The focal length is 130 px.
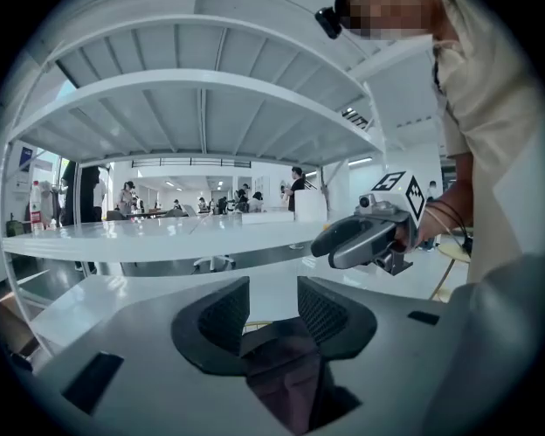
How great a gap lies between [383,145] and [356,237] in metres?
0.851

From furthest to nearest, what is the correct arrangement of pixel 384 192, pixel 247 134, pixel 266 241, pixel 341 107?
pixel 341 107
pixel 247 134
pixel 266 241
pixel 384 192

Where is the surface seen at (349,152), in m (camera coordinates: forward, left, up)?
(0.702, -0.482, 0.408)

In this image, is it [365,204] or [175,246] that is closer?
[365,204]

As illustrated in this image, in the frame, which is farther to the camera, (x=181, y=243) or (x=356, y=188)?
(x=356, y=188)

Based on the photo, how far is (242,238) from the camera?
0.889ft

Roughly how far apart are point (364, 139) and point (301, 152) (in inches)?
15.63

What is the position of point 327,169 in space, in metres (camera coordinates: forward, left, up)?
(1.077, -0.491, 0.426)

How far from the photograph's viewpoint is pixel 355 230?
0.629 feet

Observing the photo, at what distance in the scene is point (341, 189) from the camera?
1085 mm

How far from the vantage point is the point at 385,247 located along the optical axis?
131 millimetres

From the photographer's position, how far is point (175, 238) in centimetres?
21.7

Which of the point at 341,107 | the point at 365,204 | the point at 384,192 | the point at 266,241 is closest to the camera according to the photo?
the point at 384,192

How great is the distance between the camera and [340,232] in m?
0.201

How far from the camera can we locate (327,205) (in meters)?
1.136

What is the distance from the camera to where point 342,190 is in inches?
42.87

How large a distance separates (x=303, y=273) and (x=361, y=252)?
0.954 m

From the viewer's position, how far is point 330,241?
206 mm

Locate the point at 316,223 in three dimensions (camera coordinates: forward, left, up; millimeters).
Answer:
(367, -126, -15)

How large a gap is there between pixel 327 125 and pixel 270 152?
1.395ft

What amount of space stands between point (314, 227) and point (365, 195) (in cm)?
17.9

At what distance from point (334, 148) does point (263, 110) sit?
50.9 cm

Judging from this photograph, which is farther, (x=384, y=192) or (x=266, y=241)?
(x=266, y=241)
